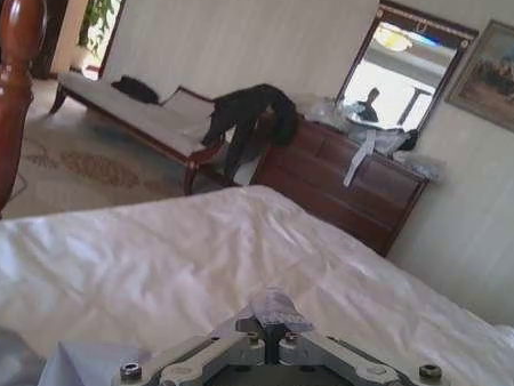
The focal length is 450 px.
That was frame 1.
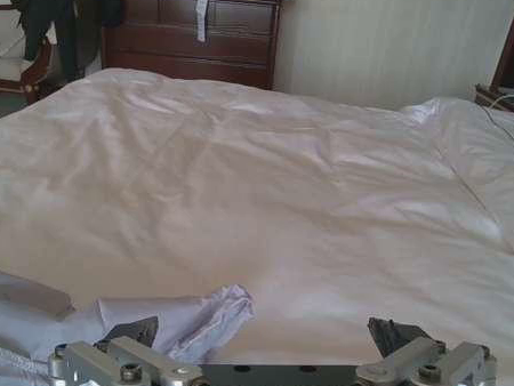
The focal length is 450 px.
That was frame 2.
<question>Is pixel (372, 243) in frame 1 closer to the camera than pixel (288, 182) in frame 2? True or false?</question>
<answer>false</answer>
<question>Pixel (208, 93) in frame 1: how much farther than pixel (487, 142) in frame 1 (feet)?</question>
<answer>2.9 feet</answer>
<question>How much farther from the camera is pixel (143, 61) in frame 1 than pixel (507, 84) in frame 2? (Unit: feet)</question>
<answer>3.9 feet</answer>
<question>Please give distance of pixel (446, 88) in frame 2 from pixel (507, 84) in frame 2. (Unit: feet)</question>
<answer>1.3 feet</answer>
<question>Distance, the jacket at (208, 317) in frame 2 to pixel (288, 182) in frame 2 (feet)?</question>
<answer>1.6 feet</answer>
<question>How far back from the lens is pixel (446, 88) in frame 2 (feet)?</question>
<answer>11.2 feet</answer>
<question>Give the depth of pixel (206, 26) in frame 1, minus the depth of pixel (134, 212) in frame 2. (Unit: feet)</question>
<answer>11.5 feet</answer>
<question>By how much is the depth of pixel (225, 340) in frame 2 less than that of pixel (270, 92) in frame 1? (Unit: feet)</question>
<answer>9.3 feet</answer>
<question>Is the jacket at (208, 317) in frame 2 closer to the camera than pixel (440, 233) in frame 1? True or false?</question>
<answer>true</answer>
